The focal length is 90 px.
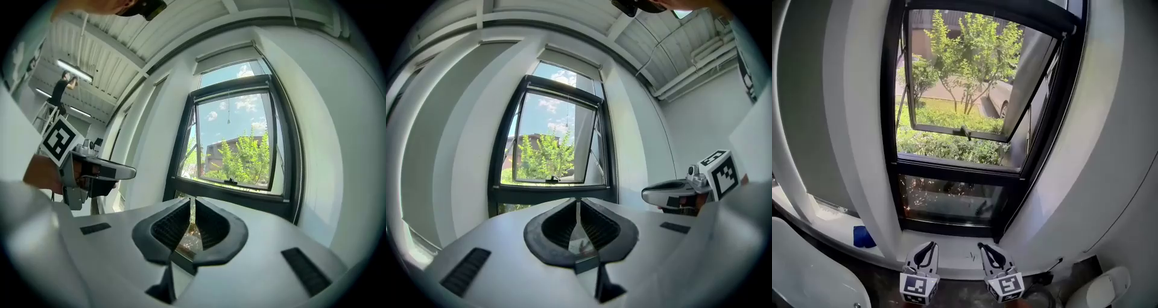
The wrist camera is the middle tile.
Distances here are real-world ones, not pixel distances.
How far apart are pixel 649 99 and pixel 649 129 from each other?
0.713 metres

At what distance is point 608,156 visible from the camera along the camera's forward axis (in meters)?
0.681

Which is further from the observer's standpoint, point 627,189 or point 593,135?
point 593,135

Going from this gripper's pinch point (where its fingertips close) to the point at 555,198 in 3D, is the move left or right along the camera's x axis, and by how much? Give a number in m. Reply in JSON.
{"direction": "left", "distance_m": 0.138}

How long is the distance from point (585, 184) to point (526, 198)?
622mm

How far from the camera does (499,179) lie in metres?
0.349

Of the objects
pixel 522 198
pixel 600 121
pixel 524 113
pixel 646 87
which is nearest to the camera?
pixel 522 198

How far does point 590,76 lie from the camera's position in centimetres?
79.9

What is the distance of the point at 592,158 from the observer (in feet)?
2.791

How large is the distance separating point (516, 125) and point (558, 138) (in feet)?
1.167

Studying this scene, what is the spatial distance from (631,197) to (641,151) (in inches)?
11.44

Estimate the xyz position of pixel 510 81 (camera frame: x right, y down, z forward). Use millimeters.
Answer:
(-369, -387, 338)

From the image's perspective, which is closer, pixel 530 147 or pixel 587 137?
pixel 530 147

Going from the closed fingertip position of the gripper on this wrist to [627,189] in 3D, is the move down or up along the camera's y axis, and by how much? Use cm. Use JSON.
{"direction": "down", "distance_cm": 18.0}

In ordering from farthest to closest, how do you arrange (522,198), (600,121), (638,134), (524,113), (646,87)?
(646,87)
(600,121)
(524,113)
(638,134)
(522,198)

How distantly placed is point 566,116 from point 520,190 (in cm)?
67.4

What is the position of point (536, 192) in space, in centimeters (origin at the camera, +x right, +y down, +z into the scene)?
(-22.3, 20.2, 42.3)

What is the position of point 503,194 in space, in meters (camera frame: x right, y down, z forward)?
(-0.375, 0.201, 0.347)

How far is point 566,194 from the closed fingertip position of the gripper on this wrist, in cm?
42.2

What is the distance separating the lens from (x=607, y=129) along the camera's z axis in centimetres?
73.0

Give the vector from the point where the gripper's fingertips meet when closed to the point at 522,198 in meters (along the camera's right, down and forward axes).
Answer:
(-0.297, 0.170, 0.276)

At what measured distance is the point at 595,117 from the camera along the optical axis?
85.9 cm

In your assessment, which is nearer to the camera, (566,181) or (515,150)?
(515,150)

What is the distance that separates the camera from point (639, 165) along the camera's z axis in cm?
48.5

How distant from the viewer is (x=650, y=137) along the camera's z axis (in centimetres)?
55.5

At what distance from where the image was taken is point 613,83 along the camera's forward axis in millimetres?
725

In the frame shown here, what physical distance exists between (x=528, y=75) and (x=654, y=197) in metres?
0.974
